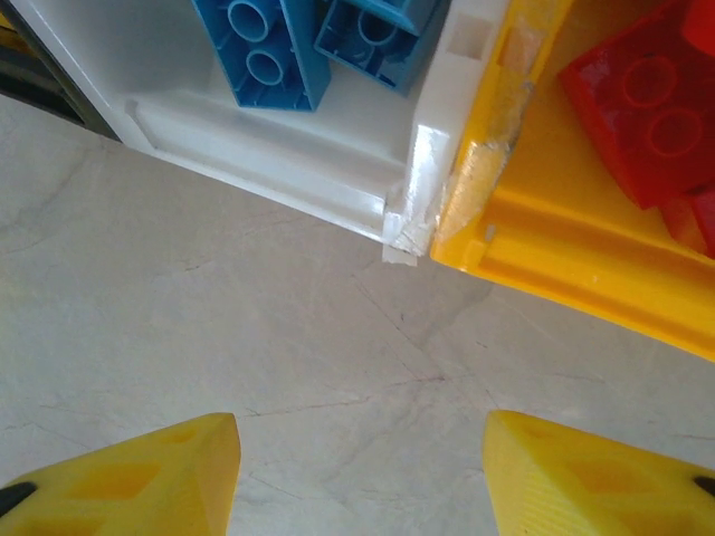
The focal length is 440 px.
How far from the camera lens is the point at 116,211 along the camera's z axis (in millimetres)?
215

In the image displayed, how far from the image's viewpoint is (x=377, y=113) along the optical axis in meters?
0.16

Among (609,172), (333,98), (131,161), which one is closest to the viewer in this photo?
(609,172)

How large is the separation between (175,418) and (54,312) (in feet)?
0.30

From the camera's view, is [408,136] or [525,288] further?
[408,136]

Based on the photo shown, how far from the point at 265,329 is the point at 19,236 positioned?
0.15 meters

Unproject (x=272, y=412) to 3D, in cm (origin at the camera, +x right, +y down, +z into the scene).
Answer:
(-4.0, 7.1, 21.8)

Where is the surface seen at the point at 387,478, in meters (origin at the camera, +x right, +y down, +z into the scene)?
(0.017, 0.100, 0.208)

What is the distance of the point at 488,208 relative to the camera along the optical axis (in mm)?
124

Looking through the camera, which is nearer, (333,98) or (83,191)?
(333,98)

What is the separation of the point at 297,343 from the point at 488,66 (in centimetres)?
15.1

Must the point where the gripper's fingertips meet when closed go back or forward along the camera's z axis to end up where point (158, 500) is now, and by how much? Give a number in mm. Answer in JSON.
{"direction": "back", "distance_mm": 34}

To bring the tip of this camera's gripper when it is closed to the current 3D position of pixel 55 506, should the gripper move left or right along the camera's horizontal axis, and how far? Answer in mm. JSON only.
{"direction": "left", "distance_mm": 41}

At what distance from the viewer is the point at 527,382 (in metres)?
0.18

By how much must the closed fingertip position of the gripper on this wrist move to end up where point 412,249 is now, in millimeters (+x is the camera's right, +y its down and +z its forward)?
(18, -41, 46)

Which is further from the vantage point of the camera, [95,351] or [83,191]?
[95,351]

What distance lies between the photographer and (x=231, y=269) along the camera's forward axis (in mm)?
204

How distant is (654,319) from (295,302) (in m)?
0.13

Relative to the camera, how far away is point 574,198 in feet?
0.48

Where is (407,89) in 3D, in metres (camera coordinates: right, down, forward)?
(0.018, -0.060, 0.146)

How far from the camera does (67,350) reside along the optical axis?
0.25 m

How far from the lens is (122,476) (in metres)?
0.07

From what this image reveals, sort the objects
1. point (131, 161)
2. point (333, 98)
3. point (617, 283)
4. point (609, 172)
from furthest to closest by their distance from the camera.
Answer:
point (131, 161) > point (333, 98) > point (609, 172) > point (617, 283)

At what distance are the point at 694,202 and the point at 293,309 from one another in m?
0.15

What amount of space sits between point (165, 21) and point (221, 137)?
0.04m

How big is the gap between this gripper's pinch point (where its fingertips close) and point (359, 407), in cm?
11.4

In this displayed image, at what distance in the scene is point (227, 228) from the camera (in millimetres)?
199
